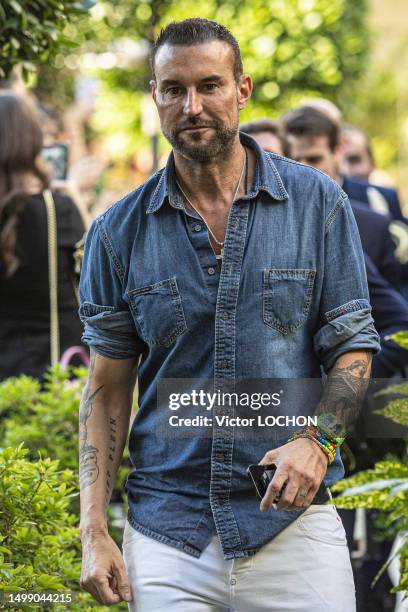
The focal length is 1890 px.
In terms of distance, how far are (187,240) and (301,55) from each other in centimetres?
1874

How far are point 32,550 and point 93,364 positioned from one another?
66cm

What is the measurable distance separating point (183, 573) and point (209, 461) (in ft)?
1.01

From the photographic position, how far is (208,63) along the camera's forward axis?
517 cm

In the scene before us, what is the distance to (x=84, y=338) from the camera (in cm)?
544

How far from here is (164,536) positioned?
507 cm

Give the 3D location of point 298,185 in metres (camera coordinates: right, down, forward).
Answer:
(0.26, -0.34, 5.26)

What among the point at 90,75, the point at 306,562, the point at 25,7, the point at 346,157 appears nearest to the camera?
the point at 306,562

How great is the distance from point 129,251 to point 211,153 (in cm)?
37

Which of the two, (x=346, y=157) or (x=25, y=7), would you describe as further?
(x=346, y=157)

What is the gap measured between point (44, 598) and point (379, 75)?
41356 mm

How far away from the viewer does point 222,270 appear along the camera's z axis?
5.09 metres

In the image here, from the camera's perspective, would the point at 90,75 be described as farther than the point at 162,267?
Yes

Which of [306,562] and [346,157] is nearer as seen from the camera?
[306,562]

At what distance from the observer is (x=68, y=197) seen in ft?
29.0

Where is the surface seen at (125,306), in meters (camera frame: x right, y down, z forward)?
(-0.22, 0.00, 5.34)

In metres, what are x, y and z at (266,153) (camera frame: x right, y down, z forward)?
(0.18, -0.44, 5.43)

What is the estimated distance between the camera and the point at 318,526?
5082 millimetres

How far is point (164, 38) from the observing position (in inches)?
208

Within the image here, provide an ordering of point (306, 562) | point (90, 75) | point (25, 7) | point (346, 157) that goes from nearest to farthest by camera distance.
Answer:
point (306, 562) → point (25, 7) → point (346, 157) → point (90, 75)

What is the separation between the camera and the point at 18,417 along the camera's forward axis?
7897 mm

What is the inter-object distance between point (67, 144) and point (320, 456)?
732cm

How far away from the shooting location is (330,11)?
23.6 m
